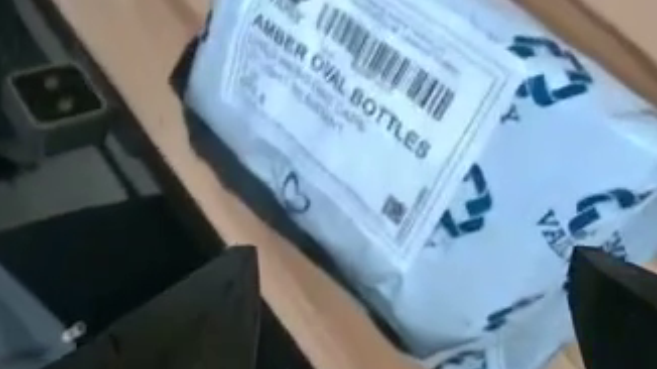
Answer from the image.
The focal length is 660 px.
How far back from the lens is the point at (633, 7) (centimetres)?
about 17.8 cm

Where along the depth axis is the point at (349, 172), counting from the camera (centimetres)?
about 21.2 cm

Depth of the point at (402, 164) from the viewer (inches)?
about 7.8 in

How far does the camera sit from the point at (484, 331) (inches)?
about 7.9 in

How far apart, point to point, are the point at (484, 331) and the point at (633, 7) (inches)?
about 4.1 in

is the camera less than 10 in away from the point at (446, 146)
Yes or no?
yes

